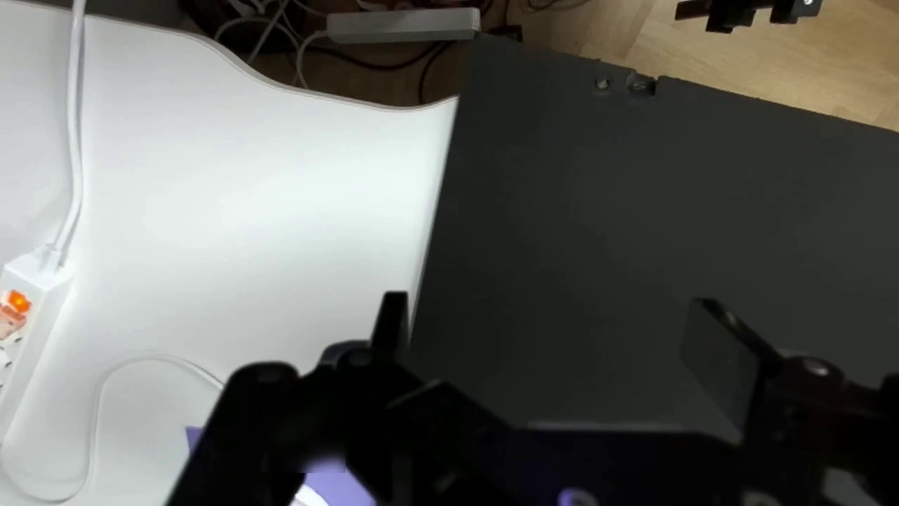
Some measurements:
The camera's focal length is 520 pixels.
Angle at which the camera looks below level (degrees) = 67
